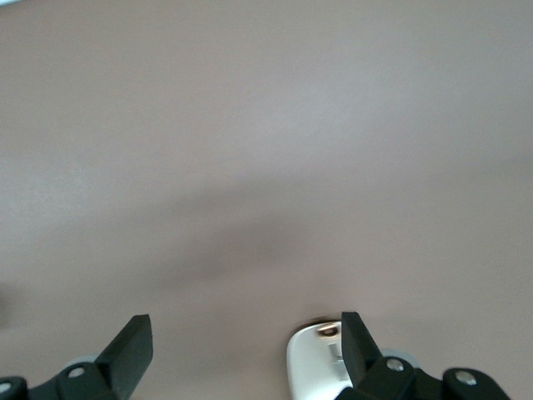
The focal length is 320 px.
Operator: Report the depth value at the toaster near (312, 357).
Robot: 47.0 cm.
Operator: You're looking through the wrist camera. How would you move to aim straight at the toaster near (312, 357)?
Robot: 7.8 cm right, 20.4 cm down.
